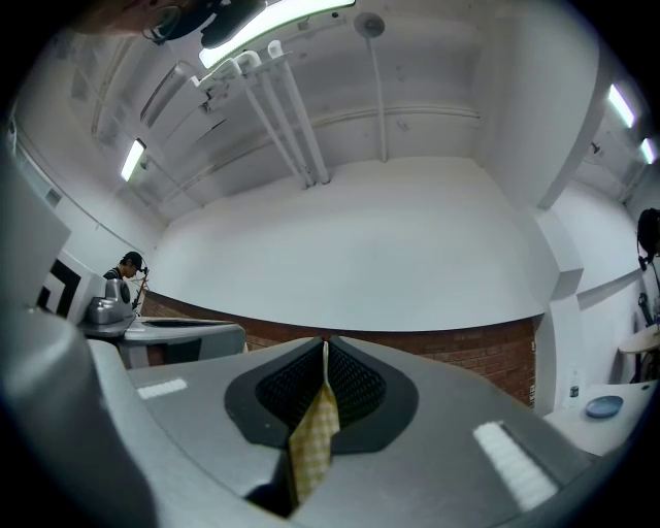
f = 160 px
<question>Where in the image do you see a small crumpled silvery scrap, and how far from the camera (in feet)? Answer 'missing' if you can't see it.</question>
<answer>missing</answer>
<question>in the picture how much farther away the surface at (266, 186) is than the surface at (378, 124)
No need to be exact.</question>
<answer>2 feet</answer>
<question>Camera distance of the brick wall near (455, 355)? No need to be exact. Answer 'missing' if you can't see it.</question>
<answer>2 feet</answer>
